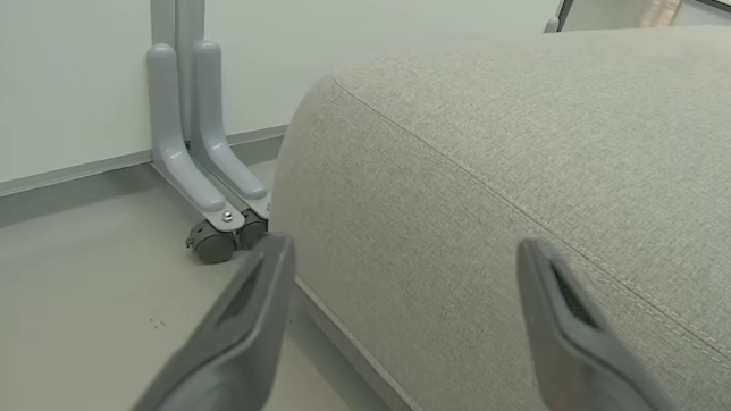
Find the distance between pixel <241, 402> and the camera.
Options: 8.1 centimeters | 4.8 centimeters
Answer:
8.1 centimeters
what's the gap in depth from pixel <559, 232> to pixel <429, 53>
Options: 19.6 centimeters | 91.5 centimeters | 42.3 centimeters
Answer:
19.6 centimeters
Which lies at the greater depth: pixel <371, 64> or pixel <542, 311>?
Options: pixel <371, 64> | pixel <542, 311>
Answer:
pixel <371, 64>
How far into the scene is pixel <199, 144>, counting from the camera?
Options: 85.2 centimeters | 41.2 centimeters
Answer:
85.2 centimeters
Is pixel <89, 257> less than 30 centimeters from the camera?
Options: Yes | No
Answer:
No
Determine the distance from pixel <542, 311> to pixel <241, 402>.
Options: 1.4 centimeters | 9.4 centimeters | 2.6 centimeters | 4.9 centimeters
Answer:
4.9 centimeters
